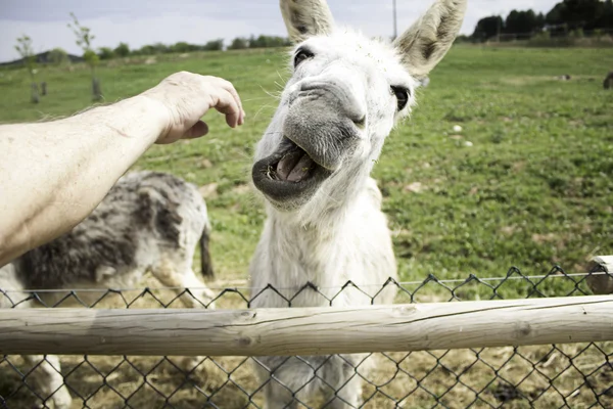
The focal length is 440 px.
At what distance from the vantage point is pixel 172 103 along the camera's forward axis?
1609 mm

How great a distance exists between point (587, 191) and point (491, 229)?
2136 millimetres

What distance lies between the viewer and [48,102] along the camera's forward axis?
24938mm

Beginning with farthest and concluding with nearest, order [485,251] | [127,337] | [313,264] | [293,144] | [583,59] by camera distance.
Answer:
[583,59]
[485,251]
[313,264]
[293,144]
[127,337]

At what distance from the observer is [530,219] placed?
678cm

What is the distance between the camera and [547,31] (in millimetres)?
37594

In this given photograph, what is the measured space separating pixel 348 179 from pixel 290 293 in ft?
2.59

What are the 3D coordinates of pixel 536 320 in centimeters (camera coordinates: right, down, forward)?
(87, 44, 164)

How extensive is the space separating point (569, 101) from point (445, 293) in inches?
528

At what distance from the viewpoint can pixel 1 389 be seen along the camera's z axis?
408 centimetres

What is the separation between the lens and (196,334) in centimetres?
160

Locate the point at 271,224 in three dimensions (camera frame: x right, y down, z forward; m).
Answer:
(-0.22, 0.12, 2.72)

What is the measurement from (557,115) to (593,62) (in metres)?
16.2

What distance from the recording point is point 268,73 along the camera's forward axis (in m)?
25.1

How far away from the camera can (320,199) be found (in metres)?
2.25

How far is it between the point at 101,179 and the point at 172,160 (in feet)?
36.1

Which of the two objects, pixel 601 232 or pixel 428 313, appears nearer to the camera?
pixel 428 313

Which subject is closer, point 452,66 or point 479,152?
point 479,152

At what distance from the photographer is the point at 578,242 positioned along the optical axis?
235 inches

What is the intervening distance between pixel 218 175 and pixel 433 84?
16051mm

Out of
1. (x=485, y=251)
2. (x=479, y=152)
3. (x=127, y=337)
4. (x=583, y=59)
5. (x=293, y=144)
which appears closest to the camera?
(x=127, y=337)

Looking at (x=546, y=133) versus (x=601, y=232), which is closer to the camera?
(x=601, y=232)

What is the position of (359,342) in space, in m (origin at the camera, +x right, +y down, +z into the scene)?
(0.20, 0.51, 1.62)
